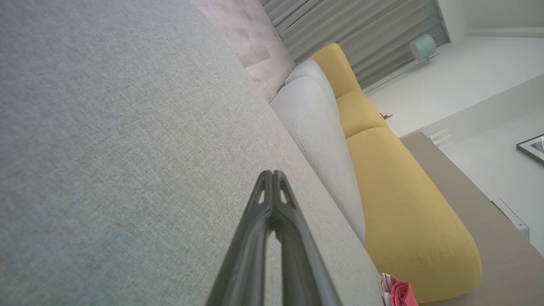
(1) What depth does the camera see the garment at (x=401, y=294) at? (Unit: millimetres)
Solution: Approx. 436 millimetres.
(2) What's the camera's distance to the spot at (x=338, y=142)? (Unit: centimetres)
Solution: Approx. 96.6 centimetres.
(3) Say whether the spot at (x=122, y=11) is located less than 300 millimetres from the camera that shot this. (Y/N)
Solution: Y.
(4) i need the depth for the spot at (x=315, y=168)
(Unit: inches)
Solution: Approx. 25.1 inches.
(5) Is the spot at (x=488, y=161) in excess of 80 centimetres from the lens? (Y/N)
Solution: Y.
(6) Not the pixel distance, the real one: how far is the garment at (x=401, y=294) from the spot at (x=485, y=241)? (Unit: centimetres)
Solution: Approx. 75.9 centimetres.
